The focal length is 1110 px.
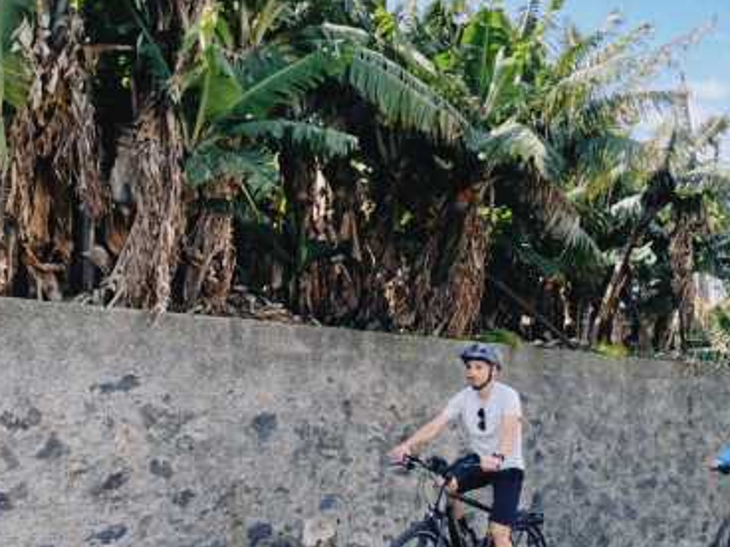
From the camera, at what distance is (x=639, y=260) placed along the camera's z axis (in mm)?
15372

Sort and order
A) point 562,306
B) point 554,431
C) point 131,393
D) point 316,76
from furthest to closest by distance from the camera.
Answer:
point 562,306 > point 554,431 > point 316,76 > point 131,393

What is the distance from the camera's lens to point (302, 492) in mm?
8115

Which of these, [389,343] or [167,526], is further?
[389,343]

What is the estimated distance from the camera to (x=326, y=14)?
10.2 metres

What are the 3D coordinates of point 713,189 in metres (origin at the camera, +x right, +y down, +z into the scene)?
(4.49, -1.08, 14.25)

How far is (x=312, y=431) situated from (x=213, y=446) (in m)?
0.95

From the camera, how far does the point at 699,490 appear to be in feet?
43.3

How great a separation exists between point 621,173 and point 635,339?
3.04 metres

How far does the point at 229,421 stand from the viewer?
769 cm

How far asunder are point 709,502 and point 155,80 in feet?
28.9

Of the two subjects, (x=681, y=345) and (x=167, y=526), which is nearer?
(x=167, y=526)

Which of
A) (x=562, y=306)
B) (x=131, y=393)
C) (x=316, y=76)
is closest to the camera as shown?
(x=131, y=393)

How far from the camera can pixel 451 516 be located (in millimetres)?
7409

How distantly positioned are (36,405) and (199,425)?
4.11 feet

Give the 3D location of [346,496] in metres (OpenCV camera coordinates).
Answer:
(-0.14, 1.72, 8.45)

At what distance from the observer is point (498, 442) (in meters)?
7.29

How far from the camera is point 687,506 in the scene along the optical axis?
42.3ft

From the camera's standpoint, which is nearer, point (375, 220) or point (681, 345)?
point (375, 220)

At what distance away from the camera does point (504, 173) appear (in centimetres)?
1146

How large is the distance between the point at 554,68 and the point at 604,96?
727 mm

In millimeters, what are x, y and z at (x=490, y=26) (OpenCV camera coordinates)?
(1396, -2723, 12315)

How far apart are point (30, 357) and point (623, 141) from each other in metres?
7.86
